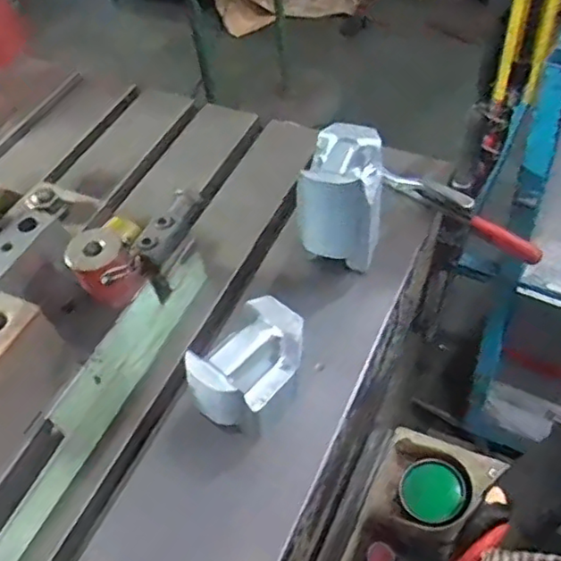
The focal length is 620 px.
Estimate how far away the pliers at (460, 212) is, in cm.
75.5
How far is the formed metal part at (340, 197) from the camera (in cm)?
70.0
